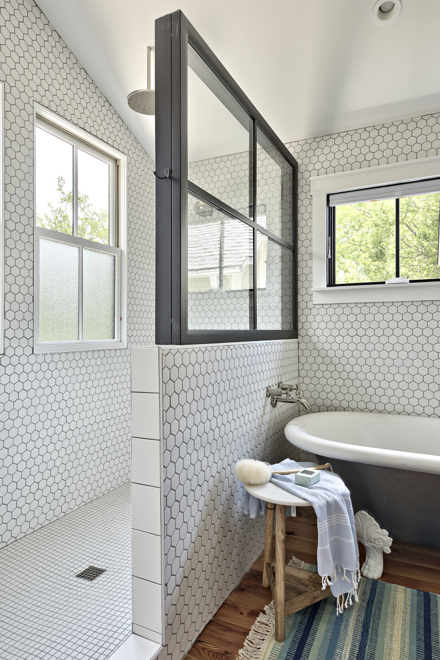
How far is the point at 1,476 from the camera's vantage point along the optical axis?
84.2 inches

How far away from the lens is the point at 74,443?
2.62 metres

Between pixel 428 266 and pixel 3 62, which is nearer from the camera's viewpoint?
pixel 3 62

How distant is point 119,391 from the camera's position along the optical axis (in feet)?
9.95

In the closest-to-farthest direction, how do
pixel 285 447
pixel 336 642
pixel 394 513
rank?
pixel 336 642 → pixel 394 513 → pixel 285 447

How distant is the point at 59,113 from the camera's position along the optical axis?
8.14 feet

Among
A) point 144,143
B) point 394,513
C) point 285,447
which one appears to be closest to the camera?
point 394,513

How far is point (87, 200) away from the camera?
2798 mm

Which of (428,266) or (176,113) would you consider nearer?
(176,113)

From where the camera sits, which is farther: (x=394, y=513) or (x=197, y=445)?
(x=394, y=513)

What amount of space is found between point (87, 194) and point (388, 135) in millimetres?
2124

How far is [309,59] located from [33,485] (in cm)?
299

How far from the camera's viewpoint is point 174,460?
1.39m

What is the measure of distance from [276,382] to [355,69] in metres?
1.96

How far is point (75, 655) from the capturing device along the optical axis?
1.42m

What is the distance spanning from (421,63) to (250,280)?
5.31 ft

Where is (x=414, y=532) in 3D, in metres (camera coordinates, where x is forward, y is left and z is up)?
(2.06, -1.00, -1.04)

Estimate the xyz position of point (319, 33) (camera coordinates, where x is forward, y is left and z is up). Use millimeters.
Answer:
(2204, -556, 1654)

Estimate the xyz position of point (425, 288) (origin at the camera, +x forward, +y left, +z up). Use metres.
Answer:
(2.60, -1.35, 0.27)

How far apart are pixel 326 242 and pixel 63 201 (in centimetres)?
185

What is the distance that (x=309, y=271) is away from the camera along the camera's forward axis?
119 inches

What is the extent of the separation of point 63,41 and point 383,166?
7.35ft

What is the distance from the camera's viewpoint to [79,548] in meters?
2.15
